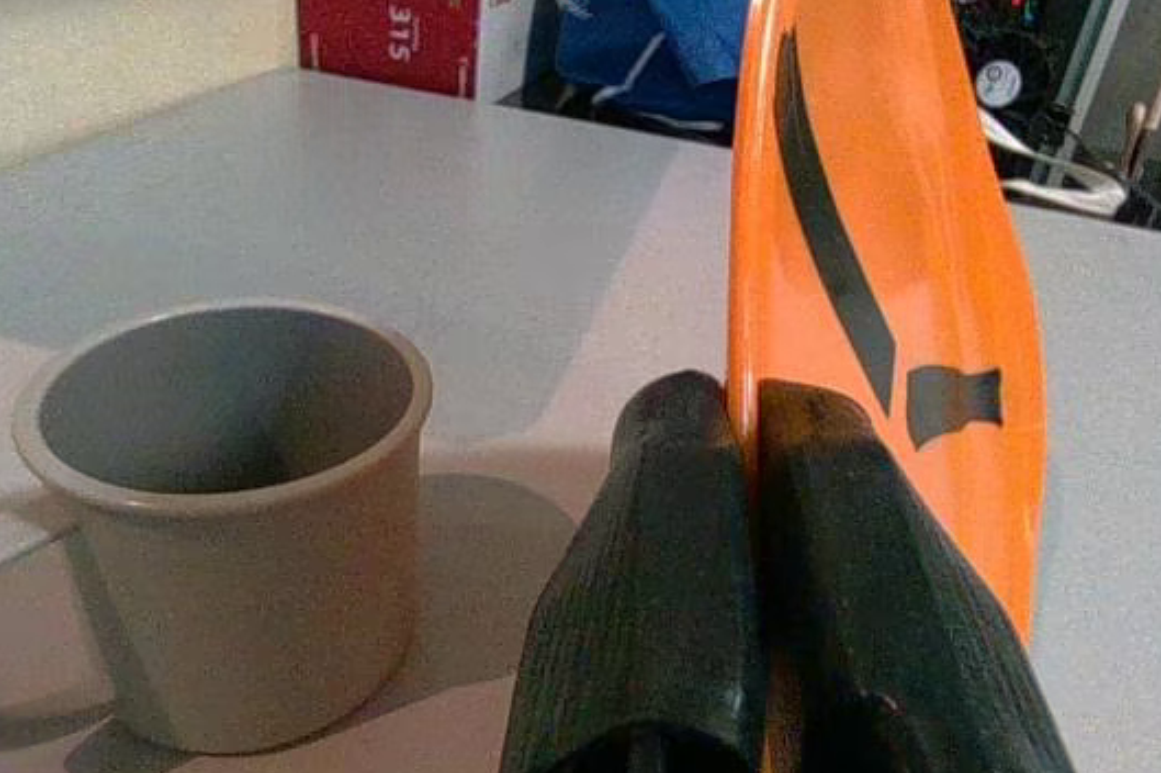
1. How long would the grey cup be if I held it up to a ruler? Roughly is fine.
11 cm
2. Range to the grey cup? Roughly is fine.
17 cm
